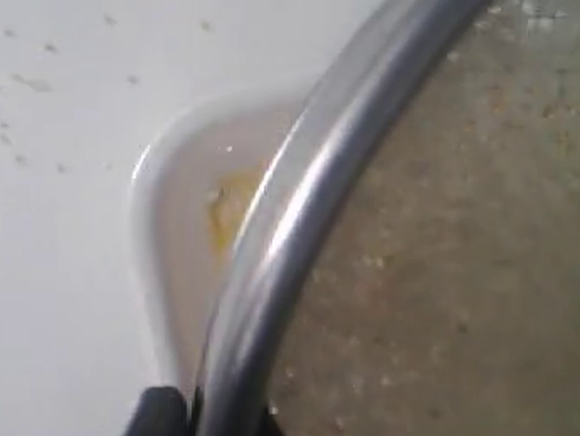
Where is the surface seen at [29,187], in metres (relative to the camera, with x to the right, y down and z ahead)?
(-0.062, -0.007, 0.192)

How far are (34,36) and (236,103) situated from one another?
0.050m

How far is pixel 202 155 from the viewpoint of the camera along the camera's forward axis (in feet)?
0.643

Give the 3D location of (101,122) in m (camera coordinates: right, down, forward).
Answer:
(-0.045, -0.023, 0.193)

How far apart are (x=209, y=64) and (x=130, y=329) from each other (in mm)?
66

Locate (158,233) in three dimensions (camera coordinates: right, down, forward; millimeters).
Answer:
(-31, 4, 195)

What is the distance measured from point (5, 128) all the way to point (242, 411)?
0.126 m

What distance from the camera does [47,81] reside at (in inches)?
7.52

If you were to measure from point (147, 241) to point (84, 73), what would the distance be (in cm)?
4.3

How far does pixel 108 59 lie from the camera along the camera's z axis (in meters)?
0.193

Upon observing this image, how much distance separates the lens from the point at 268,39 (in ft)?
0.647

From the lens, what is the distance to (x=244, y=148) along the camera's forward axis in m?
0.198

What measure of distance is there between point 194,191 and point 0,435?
76 mm

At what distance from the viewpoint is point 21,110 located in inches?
7.50

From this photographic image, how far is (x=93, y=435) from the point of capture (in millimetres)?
200

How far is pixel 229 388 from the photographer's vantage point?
0.289 ft

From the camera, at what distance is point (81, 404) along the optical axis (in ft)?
0.652
